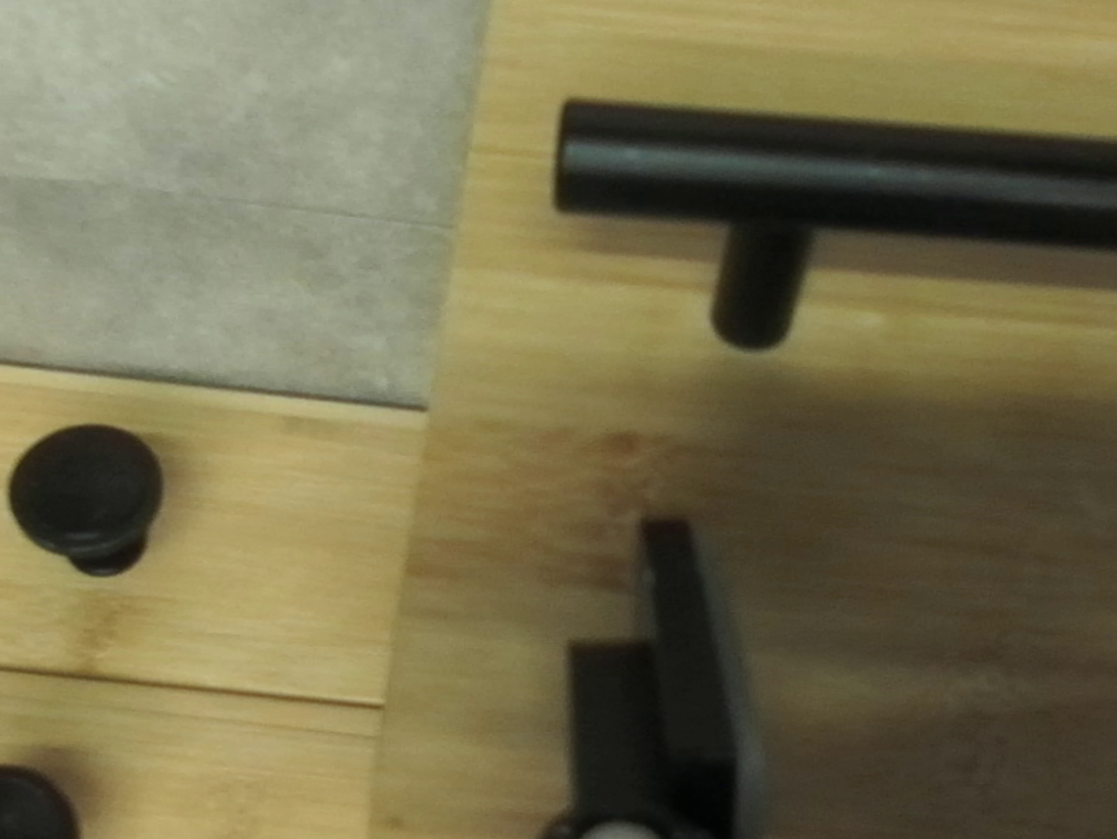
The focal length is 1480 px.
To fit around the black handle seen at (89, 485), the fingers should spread three centimetres.
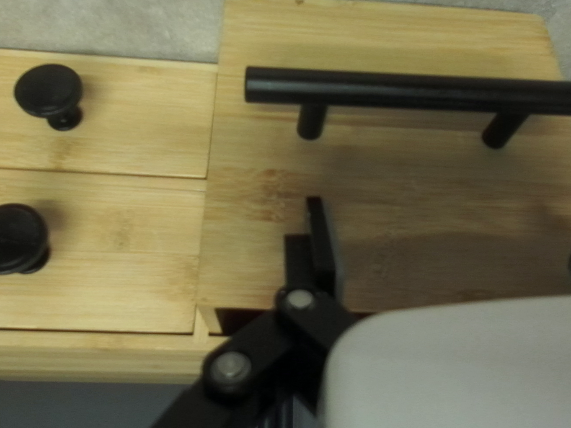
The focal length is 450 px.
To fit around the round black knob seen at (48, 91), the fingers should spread three centimetres.
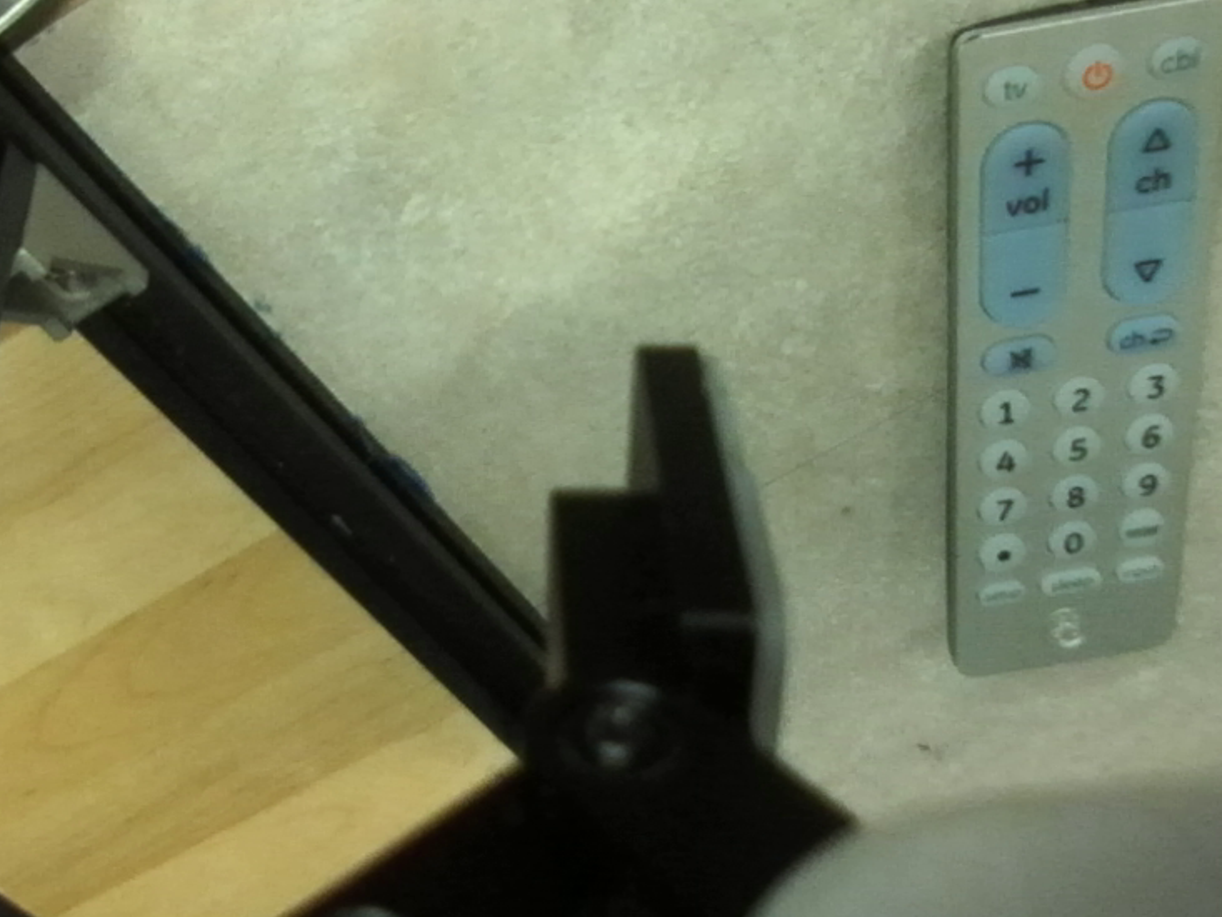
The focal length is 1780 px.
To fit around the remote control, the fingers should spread five centimetres.
